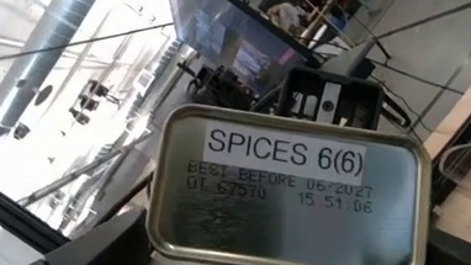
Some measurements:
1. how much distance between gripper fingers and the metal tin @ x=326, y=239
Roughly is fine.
3 cm
